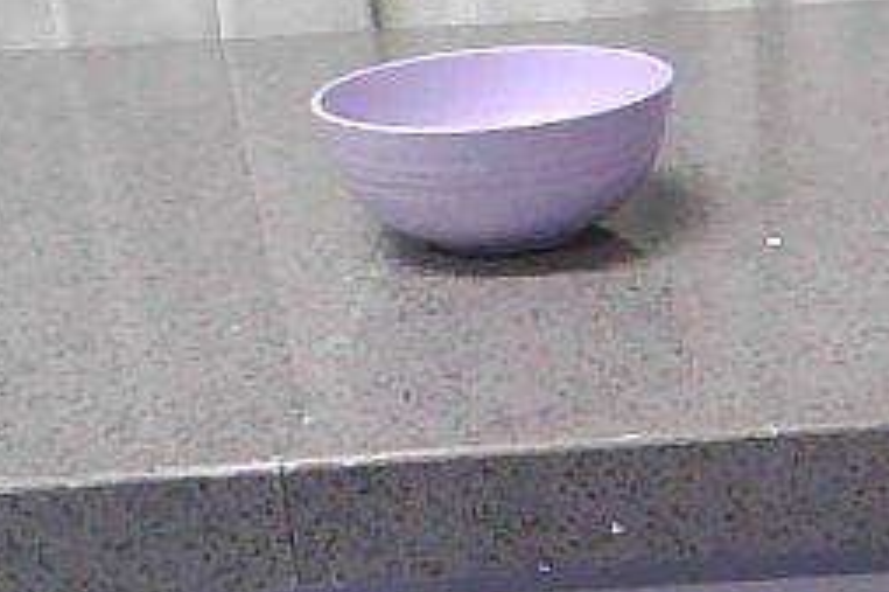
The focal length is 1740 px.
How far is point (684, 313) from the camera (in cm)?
57.0
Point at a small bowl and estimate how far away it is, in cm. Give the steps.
Position in the image: (481, 148)
Edges: (337, 150), (656, 150)
Span in pixels = 656 − 337 = 319 px
Real span ≈ 11.2 cm
Depth = focal length × real span / span in pixels = 1740 × 11.2 / 319 = 61.1 cm
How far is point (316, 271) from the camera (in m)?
0.63
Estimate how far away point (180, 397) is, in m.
0.53
